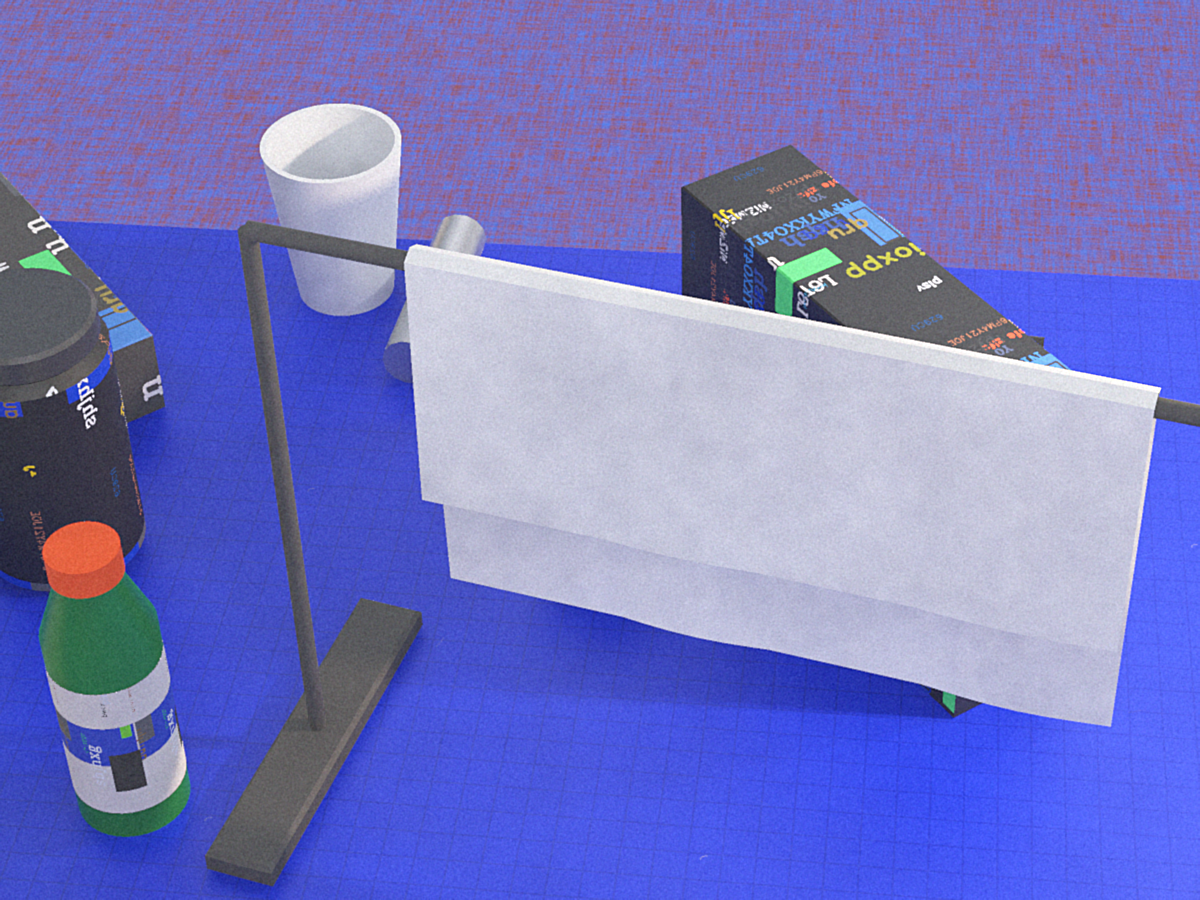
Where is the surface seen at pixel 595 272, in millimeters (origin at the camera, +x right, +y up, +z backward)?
(-2, 94, -1364)

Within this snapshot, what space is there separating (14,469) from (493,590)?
0.222 m

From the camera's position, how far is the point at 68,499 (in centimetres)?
114.8

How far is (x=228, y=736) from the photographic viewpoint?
1.117 meters

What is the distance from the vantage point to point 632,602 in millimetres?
1003

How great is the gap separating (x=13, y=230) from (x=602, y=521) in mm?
501

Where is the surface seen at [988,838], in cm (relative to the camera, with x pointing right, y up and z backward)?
(16.1, -16.1, -106.2)

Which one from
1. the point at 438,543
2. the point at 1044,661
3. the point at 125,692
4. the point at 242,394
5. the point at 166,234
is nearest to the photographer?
the point at 1044,661

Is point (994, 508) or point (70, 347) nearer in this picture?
point (994, 508)

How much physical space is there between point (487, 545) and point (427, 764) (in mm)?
137

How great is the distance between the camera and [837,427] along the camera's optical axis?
888mm

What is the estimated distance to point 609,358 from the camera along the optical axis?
2.966 ft

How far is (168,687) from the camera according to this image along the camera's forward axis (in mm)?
1048

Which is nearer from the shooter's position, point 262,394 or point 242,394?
point 262,394

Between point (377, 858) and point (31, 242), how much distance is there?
0.425m

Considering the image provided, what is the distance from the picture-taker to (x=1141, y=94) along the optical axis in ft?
9.129

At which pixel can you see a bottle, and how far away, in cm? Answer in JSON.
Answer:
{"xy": [110, 686], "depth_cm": 101.7}

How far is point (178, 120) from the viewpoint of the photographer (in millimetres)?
2793
